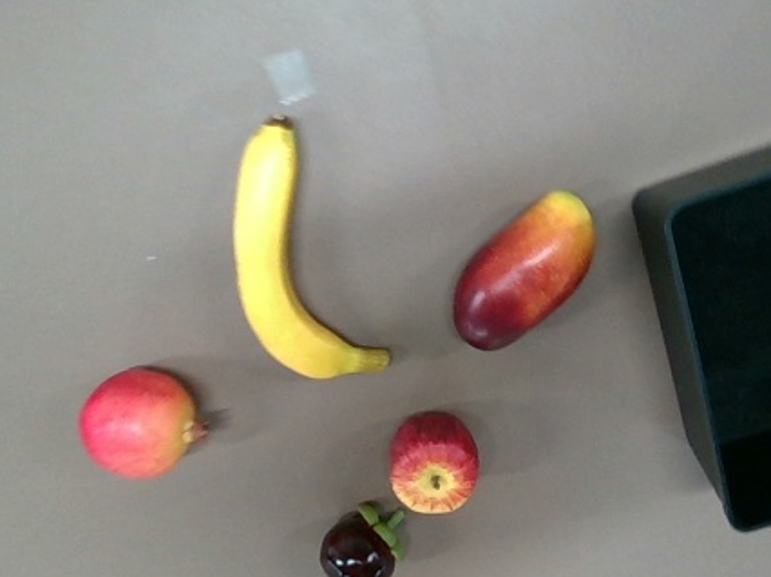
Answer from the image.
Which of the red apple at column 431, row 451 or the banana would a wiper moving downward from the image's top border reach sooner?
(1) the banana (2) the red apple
1
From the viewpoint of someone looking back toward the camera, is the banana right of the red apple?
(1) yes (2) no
1
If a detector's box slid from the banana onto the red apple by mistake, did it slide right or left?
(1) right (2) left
1
